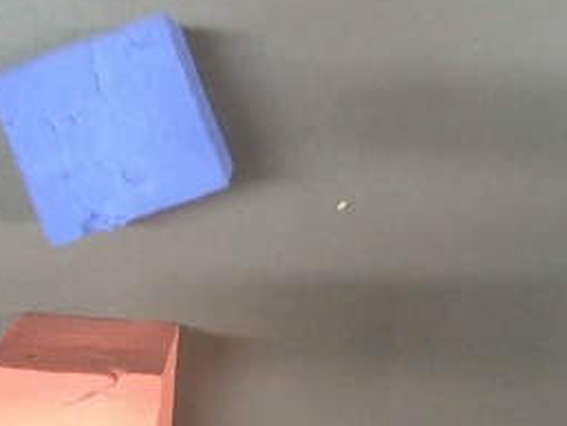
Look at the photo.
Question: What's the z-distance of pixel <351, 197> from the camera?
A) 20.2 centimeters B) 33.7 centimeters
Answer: B) 33.7 centimeters

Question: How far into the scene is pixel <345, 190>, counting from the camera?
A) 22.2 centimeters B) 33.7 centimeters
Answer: B) 33.7 centimeters

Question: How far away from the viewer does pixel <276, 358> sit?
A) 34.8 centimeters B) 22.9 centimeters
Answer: A) 34.8 centimeters

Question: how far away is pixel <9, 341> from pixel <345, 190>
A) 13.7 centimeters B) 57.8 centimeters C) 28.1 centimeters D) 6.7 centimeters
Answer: A) 13.7 centimeters

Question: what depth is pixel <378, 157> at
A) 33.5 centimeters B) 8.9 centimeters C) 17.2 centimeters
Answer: A) 33.5 centimeters

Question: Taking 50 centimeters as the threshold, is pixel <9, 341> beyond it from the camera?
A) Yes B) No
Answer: B) No

